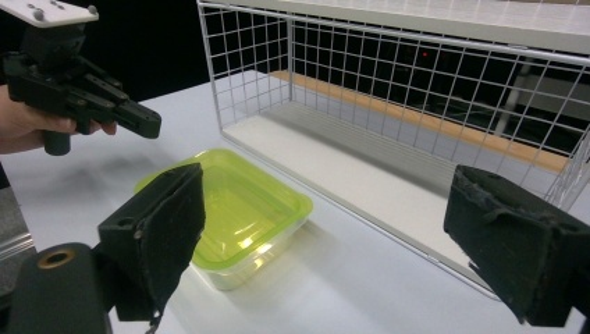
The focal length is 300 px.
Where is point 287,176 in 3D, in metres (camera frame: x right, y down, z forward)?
(-0.008, 0.010, 0.383)

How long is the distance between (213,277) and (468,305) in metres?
0.211

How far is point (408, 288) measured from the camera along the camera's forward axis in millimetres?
254

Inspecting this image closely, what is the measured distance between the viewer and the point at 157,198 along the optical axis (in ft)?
0.239

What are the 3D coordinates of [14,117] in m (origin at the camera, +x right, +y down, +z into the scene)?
(-0.269, -0.048, 0.289)

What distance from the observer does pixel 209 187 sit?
0.349m

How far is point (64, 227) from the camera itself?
317mm

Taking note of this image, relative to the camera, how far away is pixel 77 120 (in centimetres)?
28.8

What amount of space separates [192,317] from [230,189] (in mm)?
144

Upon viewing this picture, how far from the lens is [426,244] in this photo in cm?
27.5

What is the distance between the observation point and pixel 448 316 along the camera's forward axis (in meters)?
0.234

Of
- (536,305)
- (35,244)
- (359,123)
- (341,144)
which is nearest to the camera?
(536,305)

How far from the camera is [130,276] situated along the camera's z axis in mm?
65

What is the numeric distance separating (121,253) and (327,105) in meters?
0.505

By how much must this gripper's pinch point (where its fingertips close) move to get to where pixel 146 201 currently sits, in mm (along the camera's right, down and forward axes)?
(-44, 0, -41)

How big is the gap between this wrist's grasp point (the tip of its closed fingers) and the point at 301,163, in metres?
0.274

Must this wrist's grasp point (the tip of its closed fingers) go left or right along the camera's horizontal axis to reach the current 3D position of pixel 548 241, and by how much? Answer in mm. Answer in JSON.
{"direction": "right", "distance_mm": 42}

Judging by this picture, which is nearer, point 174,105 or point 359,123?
point 359,123

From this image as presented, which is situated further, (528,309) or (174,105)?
(174,105)

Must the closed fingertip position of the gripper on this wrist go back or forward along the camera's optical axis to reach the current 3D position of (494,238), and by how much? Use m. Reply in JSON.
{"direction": "back", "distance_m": 0.039}

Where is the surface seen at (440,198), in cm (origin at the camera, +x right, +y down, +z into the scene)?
(15.9, 3.3, 32.6)

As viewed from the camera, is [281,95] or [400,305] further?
[281,95]

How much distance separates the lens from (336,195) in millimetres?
336

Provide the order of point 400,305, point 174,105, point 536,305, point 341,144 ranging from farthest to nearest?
point 174,105 → point 341,144 → point 400,305 → point 536,305

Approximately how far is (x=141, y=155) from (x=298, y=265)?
29.0 cm

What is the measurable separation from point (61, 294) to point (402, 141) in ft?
1.415

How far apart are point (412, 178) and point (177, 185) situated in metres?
0.323
